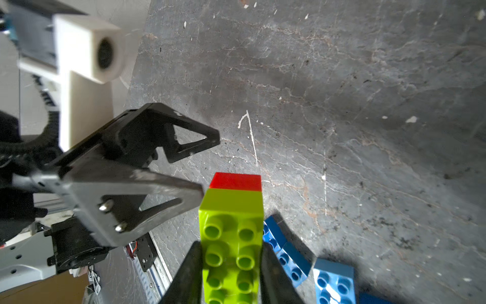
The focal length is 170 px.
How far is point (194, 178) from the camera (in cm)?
29.1
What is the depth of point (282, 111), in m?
0.196
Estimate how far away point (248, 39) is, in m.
0.219
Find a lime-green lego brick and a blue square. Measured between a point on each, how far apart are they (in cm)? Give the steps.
Lime-green lego brick: pixel (230, 209), depth ≈ 8.3 cm
Blue square: pixel (333, 274), depth ≈ 15.3 cm
Gap across the image ≈ 11.9 cm
Depth gap = 15.3 - 8.3 = 7.0 cm
Total distance = sqrt(gap across the image^2 + depth gap^2) = sqrt(11.9^2 + 7.0^2) = 13.8 cm
